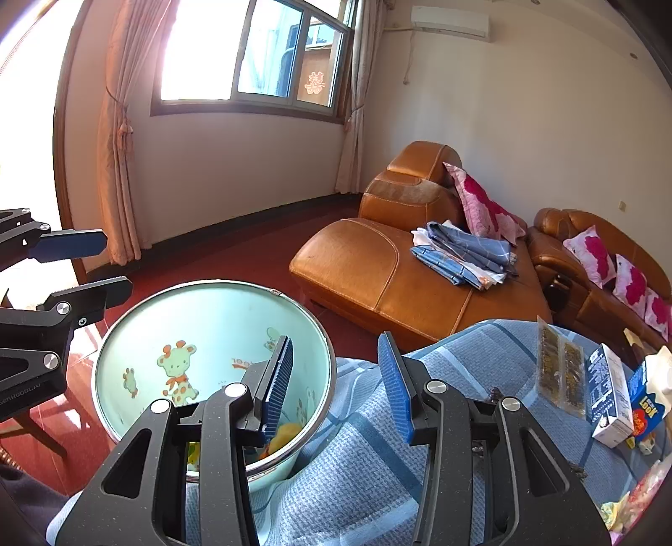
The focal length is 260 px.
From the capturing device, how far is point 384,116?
218.3 cm

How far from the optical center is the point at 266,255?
1485 mm

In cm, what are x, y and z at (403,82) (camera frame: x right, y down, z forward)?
(68.7, -186.9, 192.8)

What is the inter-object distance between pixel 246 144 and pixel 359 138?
1.21 meters

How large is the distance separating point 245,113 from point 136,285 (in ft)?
3.82

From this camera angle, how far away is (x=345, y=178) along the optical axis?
7.861 ft

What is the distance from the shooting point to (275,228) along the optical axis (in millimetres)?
1833

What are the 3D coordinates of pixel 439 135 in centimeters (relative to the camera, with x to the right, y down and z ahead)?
(99.3, -130.2, 200.0)

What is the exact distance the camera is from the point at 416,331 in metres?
0.68

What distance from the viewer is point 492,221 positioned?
1.20 m

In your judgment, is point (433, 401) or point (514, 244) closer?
point (433, 401)

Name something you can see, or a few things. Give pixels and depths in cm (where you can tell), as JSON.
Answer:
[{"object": "pale green bin", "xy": [189, 287], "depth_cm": 24.3}, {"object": "blue milk carton", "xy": [649, 403]}, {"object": "wooden chair", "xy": [38, 433]}, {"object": "clear snack packet", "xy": [565, 366]}, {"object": "orange leather sofa", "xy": [378, 269], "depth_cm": 80.7}, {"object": "blue checked tablecloth", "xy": [357, 462], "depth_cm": 11.7}]

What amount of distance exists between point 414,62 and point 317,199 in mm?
1733

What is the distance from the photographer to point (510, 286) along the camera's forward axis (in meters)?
0.75

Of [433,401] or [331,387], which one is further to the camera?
[331,387]

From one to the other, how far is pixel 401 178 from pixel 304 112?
1.09 m

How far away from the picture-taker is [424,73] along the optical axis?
1782 mm
